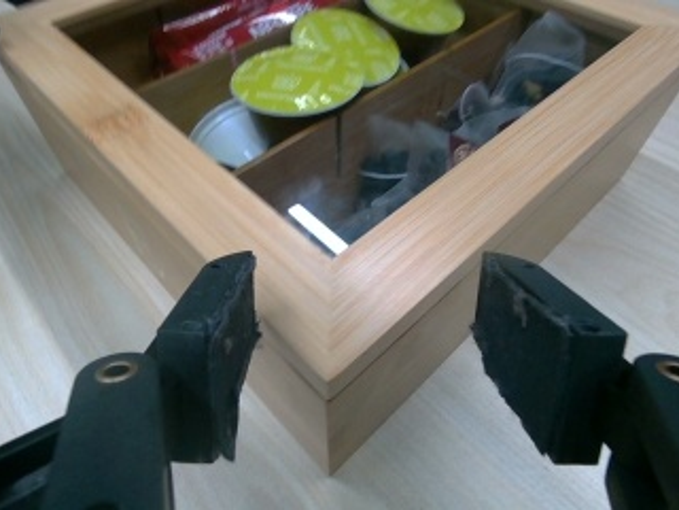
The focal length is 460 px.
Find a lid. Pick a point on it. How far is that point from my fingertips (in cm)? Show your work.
Where the fingertips would meet: pixel (362, 290), depth ≈ 11.2 cm
Lid: pixel (293, 81), depth ≈ 17.9 cm
Ahead = object depth − fingertip depth = 17.9 − 11.2 = 6.7 cm
Right of the fingertips ≈ -2.1 cm
Down from the fingertips ≈ -7.6 cm
Distance = √(ahead² + right² + down²) = √(6.7² + (-2.1)² + (-7.6)²) = 10.3 cm
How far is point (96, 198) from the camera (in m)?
0.227
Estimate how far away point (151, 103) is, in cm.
19.4
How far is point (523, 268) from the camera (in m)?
0.088
